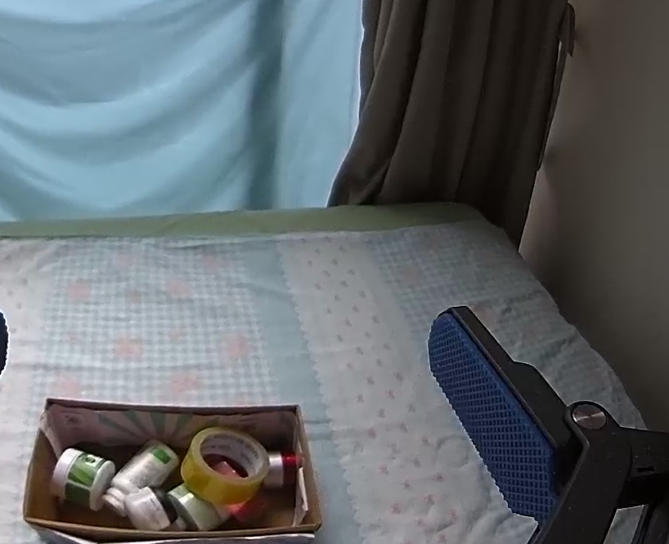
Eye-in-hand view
**For this image, determine the depth of the spot at 163,159.**
44.5 in

**For this image, determine the depth of the bed at pixel 137,311.**
32.3 in

**For this image, determine the depth of the spot at 162,465.**
23.1 in

**For this image, determine the depth of the spot at 168,348.**
30.4 in

**For this image, determine the depth of the spot at 614,188.**
36.5 in

**For this image, determine the depth of the spot at 224,118.**
44.2 in

